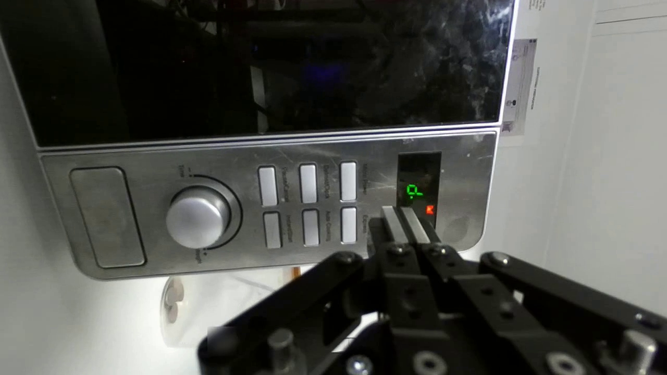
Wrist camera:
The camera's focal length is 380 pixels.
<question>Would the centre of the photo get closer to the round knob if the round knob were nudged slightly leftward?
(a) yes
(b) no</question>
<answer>(b)</answer>
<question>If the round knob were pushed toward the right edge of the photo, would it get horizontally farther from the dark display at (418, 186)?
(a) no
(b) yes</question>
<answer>(a)</answer>
